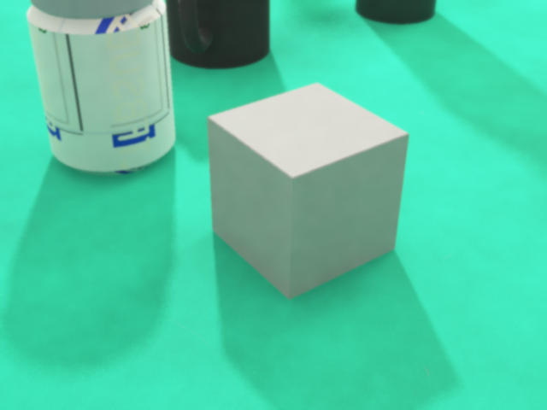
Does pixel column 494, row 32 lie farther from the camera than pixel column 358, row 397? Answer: Yes
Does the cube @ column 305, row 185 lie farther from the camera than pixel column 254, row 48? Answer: No
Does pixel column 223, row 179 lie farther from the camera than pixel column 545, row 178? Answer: No
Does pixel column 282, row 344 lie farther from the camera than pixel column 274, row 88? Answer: No
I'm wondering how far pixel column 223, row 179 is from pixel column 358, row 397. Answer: 10.3 centimeters
